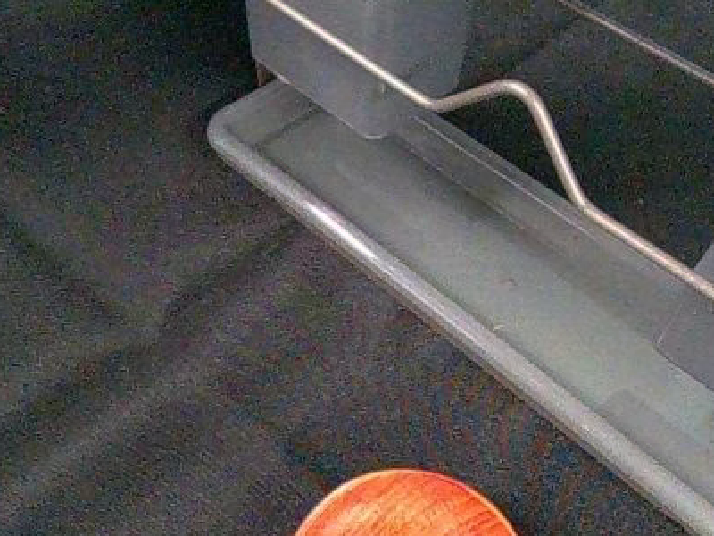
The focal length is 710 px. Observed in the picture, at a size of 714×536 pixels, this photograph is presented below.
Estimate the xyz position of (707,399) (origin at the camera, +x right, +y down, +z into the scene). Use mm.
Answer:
(104, 39, 206)

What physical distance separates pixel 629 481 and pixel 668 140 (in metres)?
0.159

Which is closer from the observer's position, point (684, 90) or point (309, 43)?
point (309, 43)

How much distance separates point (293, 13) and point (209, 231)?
81mm

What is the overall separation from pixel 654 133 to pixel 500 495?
0.177 meters

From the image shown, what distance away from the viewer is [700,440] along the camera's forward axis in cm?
19.8

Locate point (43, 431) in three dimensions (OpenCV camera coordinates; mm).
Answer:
(-90, 47, 198)

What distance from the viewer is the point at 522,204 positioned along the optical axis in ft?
0.816

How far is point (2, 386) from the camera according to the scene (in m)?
0.206

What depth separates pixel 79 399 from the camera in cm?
20.4

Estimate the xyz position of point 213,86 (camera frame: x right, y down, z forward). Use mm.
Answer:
(-57, -72, 287)

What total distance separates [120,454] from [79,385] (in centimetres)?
2.7

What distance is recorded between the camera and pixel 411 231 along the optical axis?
24.0 cm

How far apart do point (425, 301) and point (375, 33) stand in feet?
0.257

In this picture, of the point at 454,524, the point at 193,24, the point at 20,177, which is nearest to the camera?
the point at 454,524

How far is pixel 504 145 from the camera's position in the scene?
0.284m

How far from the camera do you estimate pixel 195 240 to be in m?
0.241

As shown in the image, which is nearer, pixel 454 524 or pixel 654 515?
pixel 454 524

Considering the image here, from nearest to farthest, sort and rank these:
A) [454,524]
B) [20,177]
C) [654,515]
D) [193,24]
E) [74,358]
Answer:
[454,524] < [654,515] < [74,358] < [20,177] < [193,24]

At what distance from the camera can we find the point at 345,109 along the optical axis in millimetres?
214

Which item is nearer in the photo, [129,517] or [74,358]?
[129,517]

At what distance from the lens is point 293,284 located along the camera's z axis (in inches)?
9.11

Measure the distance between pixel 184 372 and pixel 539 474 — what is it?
109mm
